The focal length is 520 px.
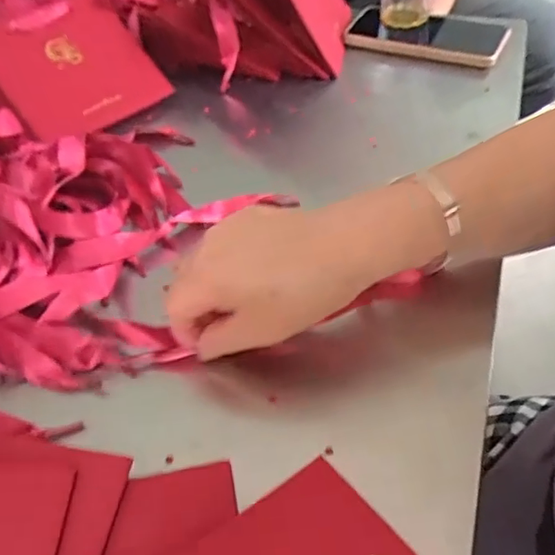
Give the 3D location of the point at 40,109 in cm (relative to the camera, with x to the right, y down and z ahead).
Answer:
(-23.1, -16.3, 50.5)

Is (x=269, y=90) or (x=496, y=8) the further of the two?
(x=496, y=8)

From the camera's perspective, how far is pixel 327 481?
0.265 metres

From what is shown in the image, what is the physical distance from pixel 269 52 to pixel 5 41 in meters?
0.251

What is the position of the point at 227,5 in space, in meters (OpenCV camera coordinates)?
(-0.049, -0.263, 0.510)

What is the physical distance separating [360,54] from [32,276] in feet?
1.355

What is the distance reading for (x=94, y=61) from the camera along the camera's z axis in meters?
0.517

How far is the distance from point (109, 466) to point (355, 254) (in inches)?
6.72

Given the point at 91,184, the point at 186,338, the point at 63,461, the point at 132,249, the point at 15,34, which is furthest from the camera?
the point at 15,34

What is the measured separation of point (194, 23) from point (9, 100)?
7.85 inches

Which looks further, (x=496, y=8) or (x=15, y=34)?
(x=496, y=8)

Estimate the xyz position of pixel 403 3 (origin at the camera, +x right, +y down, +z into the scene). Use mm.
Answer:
(142, -308, 600)

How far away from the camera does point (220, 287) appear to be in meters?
0.275

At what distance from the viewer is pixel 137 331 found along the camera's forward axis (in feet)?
1.066

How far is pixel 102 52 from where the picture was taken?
1.713 feet

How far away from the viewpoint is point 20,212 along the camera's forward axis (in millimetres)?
366

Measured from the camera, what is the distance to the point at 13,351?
1.051 ft

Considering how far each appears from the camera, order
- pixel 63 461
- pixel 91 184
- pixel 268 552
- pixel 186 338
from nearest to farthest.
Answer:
pixel 268 552, pixel 63 461, pixel 186 338, pixel 91 184

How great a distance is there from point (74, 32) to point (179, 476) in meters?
0.453

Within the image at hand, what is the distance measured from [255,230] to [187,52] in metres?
0.366

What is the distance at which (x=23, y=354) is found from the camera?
0.320 meters

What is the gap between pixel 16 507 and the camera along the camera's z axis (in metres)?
0.248

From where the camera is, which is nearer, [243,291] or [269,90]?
[243,291]
